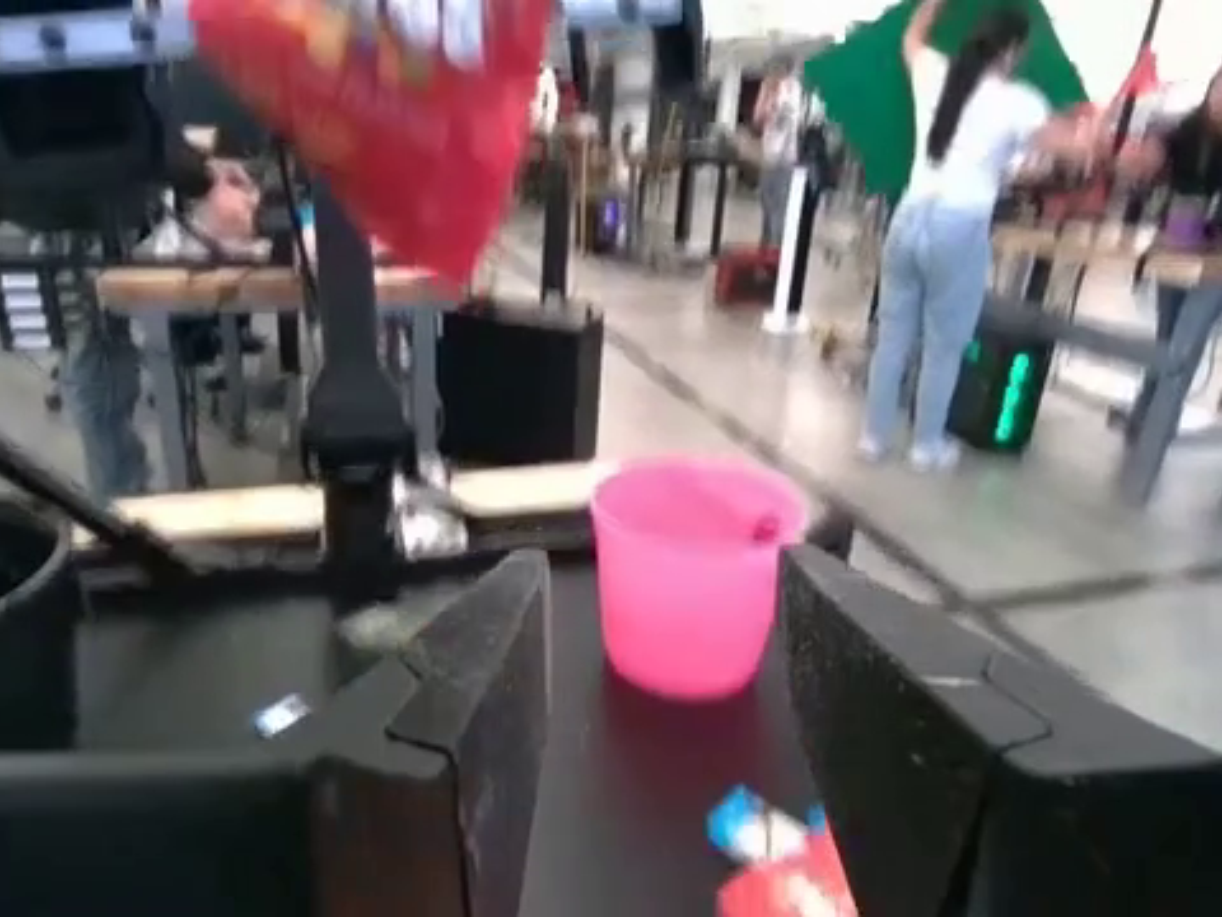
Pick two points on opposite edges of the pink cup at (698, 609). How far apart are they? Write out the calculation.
Physical span ≈ 17.5 cm
Edge pixels: (698, 462), (698, 699)
Apparent span = 699 − 462 = 237 px
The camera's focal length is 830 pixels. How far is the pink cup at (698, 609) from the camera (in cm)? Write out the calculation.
Depth = focal length × physical span / apparent span = 830 × 17.5 / 237 = 61.3 cm
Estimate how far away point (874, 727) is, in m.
0.078
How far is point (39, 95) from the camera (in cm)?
19.9
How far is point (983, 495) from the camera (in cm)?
302.4
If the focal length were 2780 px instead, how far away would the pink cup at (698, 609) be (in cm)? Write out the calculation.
Depth = focal length × physical span / apparent span = 2780 × 17.5 / 237 = 205.3 cm
